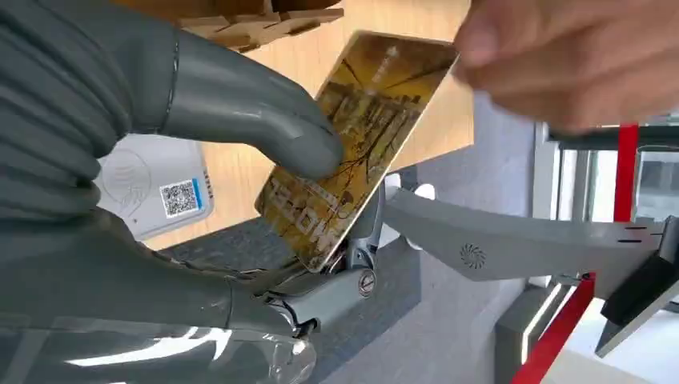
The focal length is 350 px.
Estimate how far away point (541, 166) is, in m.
2.975
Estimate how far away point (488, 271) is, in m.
1.154
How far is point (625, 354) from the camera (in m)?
2.478
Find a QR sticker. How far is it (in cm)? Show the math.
Pixel: (178, 194)
Edges: (164, 202), (195, 194)
Apparent span = √((195 − 164)² + (202 − 194)²) = 32 px
Physical span ≈ 2.1 cm
Depth = focal length × physical span / apparent span = 350 × 2.1 / 32 = 23.0 cm
